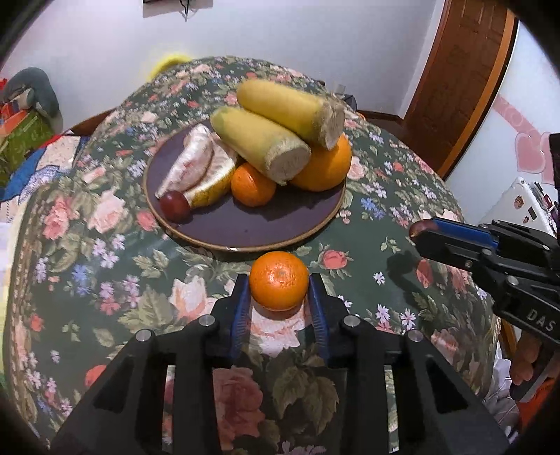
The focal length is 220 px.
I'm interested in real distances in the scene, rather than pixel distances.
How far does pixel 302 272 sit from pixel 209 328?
58 mm

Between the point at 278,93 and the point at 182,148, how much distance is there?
4.85 inches

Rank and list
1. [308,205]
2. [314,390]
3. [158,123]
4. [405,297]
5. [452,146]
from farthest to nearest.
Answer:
[452,146] > [158,123] > [308,205] > [405,297] > [314,390]

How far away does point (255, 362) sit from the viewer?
106mm

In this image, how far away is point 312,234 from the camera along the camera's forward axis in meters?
0.169

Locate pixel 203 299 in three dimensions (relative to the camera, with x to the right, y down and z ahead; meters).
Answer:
(-0.051, 0.048, 0.130)

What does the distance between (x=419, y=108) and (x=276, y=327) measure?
2.294m

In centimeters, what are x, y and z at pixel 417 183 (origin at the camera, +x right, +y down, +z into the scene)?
(19.7, -6.1, 26.2)

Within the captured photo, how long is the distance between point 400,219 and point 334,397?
16.9 cm

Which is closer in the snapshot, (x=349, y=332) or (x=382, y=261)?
(x=349, y=332)

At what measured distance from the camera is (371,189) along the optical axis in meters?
0.212

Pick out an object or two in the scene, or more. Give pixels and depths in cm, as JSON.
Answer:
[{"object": "purple plate", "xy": [244, 228], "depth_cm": 16.5}, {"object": "dimpled tangerine", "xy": [278, 279], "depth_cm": 10.6}, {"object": "dark red fruit", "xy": [175, 210], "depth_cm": 14.1}, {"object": "dark floral cloth", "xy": [105, 252], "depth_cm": 13.1}]

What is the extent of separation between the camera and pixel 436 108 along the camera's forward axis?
1355mm

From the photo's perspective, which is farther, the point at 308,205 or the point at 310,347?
the point at 308,205

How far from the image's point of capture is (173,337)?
66 millimetres

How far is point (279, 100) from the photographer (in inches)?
5.64

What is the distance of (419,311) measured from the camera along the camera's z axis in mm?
135

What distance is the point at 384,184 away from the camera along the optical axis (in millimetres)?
227
